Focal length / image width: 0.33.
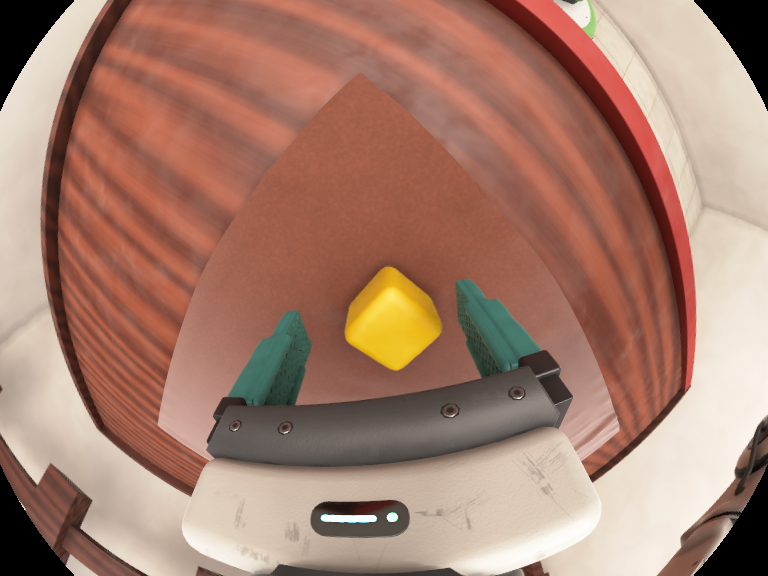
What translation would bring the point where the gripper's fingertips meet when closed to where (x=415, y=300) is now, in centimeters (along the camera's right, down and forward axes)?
(2.2, -0.9, 0.2)

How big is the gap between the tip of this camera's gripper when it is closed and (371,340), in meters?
0.017

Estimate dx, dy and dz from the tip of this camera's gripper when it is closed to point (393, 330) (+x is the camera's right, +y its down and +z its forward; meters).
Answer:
(0.009, 0.009, 0.001)

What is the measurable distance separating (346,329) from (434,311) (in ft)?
0.194

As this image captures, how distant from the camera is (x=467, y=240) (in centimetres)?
18.4

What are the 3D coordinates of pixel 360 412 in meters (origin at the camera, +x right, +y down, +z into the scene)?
(-0.006, 0.032, 0.060)

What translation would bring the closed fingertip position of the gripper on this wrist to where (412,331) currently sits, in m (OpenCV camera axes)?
(0.020, 0.010, 0.002)

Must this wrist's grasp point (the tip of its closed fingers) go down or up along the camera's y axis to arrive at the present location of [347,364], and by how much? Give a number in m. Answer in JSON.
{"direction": "down", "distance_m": 0.054}

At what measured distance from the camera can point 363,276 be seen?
0.194 meters

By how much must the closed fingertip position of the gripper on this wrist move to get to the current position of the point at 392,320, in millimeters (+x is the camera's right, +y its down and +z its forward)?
(8, 3, -2)

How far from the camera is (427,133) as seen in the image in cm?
14.8

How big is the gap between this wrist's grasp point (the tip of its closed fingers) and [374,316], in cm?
0.4

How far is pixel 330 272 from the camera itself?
0.628 feet

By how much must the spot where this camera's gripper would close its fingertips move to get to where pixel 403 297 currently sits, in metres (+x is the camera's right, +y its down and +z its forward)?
(0.014, -0.011, -0.004)

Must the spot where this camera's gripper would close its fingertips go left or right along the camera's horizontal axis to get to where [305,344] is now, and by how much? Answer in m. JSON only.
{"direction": "left", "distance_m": 0.045}

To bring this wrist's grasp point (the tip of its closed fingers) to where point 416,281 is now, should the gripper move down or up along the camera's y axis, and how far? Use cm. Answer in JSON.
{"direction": "up", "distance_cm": 2.2}

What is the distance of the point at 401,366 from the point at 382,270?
0.222 ft

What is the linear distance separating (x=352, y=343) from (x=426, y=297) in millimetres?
63

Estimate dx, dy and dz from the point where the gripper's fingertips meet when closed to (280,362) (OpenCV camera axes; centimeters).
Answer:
(-4.5, 1.8, -4.5)

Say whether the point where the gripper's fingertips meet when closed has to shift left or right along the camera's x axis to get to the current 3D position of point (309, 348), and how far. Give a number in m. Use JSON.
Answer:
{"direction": "left", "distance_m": 0.044}
